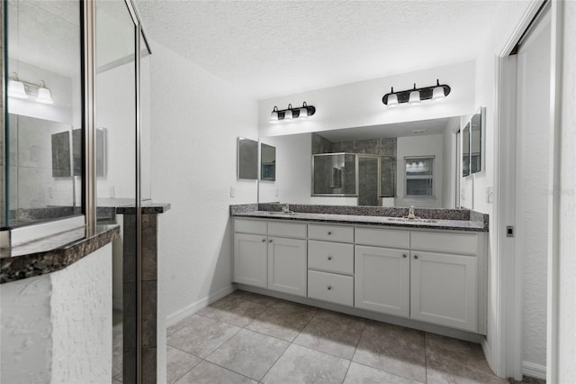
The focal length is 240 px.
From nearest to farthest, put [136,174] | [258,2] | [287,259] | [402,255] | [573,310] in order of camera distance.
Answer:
[573,310]
[136,174]
[258,2]
[402,255]
[287,259]

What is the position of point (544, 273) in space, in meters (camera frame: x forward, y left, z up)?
(1.46, -1.53, -0.49)

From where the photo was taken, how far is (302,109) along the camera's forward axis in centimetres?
295

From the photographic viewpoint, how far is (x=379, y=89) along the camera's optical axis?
262 centimetres

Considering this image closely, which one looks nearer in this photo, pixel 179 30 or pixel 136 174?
pixel 136 174

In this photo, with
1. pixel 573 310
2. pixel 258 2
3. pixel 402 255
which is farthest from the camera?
pixel 402 255

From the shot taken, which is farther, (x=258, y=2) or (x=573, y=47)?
(x=258, y=2)

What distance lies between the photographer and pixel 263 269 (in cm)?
262

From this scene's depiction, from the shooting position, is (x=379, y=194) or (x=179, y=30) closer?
(x=179, y=30)

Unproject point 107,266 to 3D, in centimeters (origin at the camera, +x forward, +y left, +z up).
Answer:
(77, 57, -23)

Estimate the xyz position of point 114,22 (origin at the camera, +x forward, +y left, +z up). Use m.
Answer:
(0.98, 0.70, 0.68)

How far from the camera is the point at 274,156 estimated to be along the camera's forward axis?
317 centimetres

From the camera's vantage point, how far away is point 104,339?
2.42 feet

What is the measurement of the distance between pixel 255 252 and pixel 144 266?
1.49m

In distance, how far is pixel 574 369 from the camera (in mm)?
745

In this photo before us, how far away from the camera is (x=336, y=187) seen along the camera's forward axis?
9.33 ft

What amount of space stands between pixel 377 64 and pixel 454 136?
1.02m

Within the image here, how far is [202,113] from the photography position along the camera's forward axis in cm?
244

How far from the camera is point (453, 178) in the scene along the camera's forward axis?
233 cm

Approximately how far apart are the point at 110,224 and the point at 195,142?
165cm

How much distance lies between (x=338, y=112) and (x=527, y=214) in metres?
1.92

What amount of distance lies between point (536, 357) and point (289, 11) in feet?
8.84

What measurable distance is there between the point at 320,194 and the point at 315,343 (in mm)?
1561
